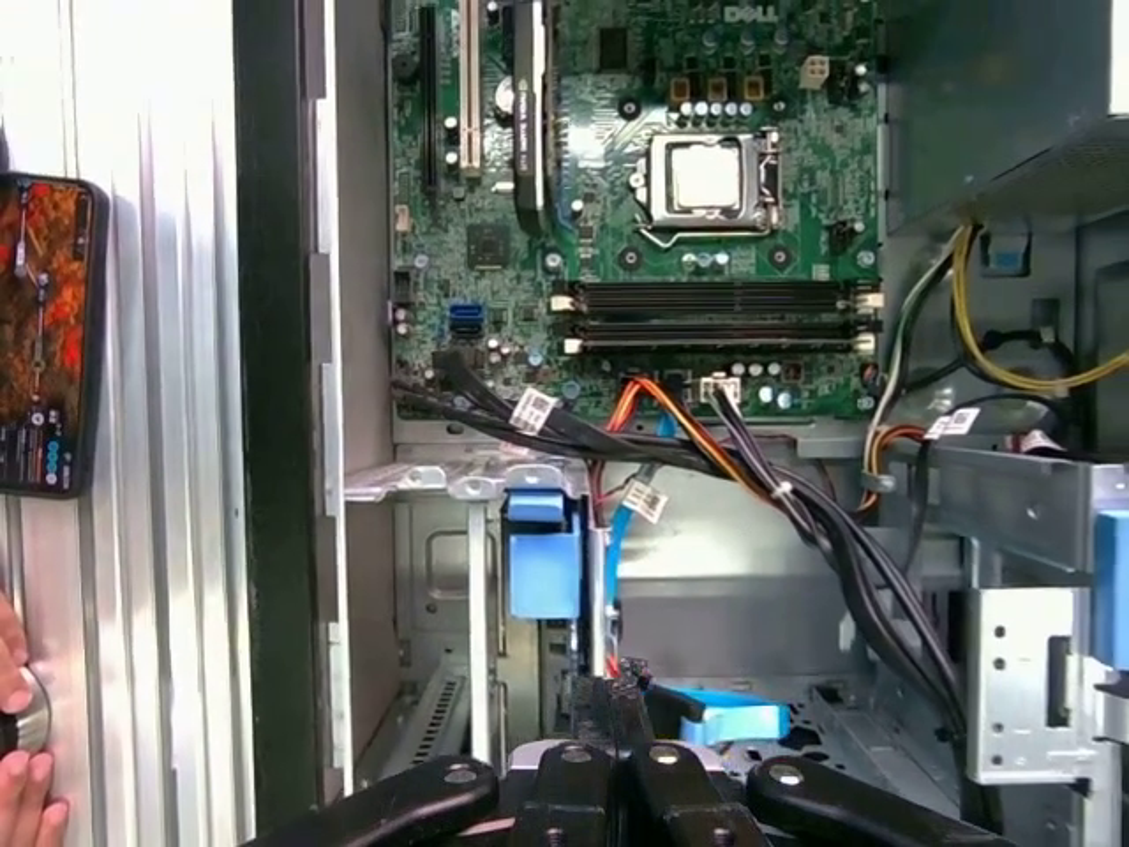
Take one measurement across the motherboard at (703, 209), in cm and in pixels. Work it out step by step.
Real size ~ 24.6 cm
Edges: (392, 209), (877, 209)
Apparent size = 877 - 392 = 485 px
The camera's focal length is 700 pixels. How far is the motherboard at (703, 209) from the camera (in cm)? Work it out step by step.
Distance = focal length * real size / apparent size = 700 * 24.6 / 485 = 35.5 cm
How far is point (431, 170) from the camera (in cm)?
34.3
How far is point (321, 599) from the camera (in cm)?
20.6
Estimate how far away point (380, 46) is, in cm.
34.5
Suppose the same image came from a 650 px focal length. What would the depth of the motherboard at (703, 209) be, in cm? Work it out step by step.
Distance = focal length * real size / apparent size = 650 * 24.6 / 485 = 33.0 cm
